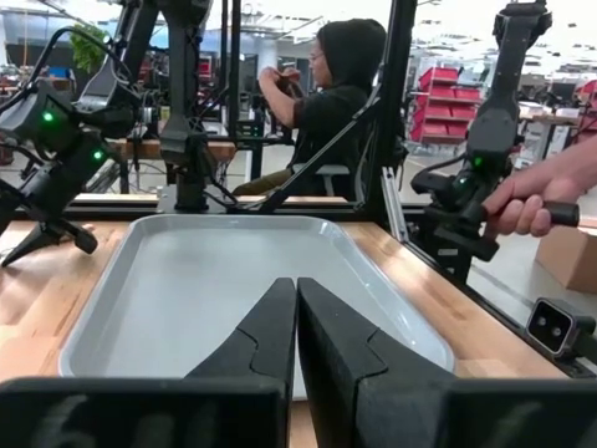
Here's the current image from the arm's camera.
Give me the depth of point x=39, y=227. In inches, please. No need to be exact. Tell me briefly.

Measured from the camera, point x=39, y=227 is 20 in away.

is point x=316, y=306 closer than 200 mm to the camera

Yes

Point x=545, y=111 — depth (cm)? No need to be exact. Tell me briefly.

Seen from the camera, point x=545, y=111 lies at a depth of 499 cm.

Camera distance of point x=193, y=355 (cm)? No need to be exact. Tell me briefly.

Relative to the camera, point x=193, y=355 sits at a depth of 38 cm.

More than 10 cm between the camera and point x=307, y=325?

No

